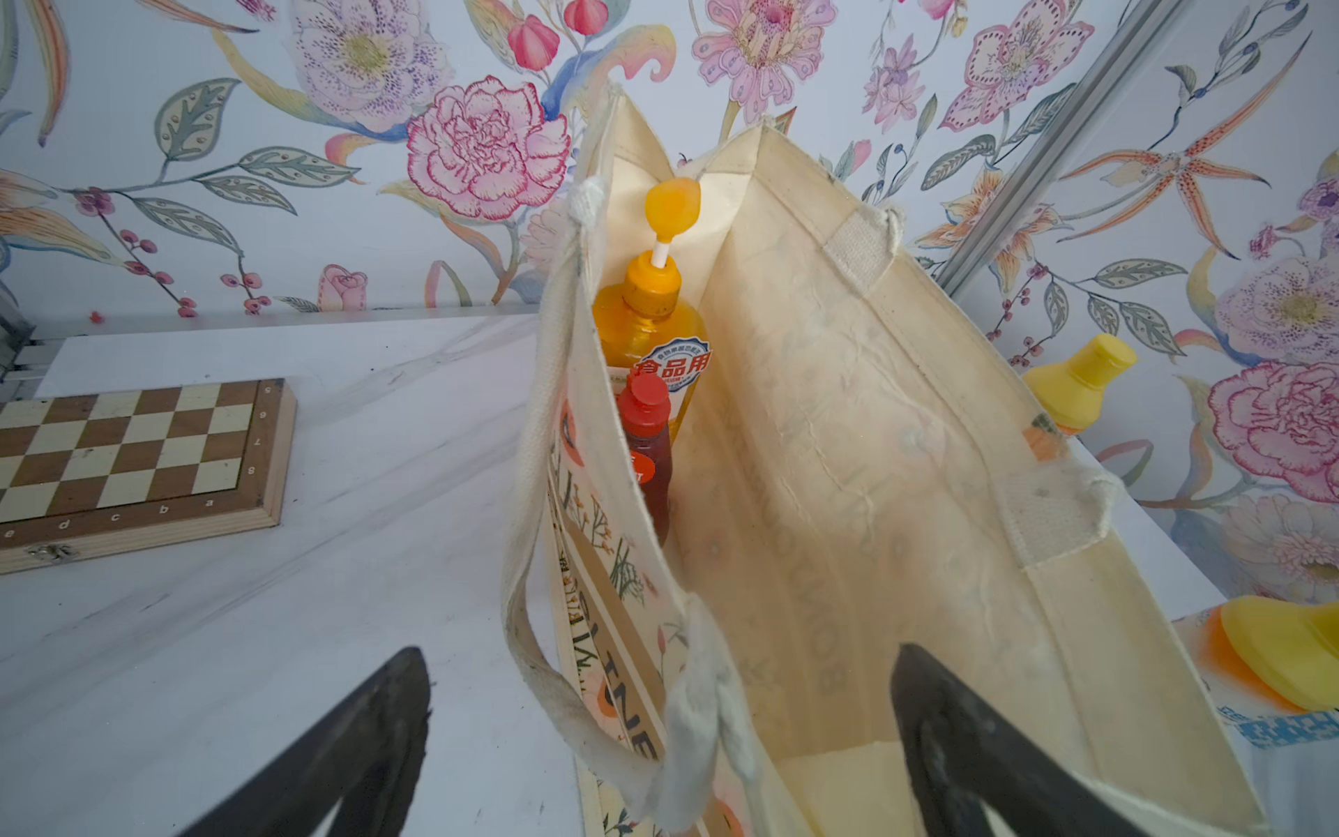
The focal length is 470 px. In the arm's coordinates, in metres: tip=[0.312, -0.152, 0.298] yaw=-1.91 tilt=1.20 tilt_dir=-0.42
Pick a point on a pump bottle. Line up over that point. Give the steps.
Pump bottle: at (649, 326)
Where the gripper would land: (569, 796)
Offset right in the picture ≈ 0.008 m
Offset up in the picture ≈ 0.196 m
Picture right, in the arm's axes = (cos(yaw), sin(yaw)) = (cos(-1.91), sin(-1.91)) = (-0.333, -0.943)
Picture up, in the arm's axes = (-sin(yaw), cos(yaw)) = (0.943, -0.333)
Move = offset right × picture right + offset up × picture up = 0.008 × (-0.333, -0.943) + 0.196 × (0.943, -0.333) = (0.182, -0.073) m
New position = tip + move = (0.312, -0.152) + (0.182, -0.073) = (0.494, -0.225) m
Distance to move = √(0.182² + (-0.073)²) = 0.196 m
Lined up before moving (within 0.02 m)? 0.196 ≥ 0.02, so no
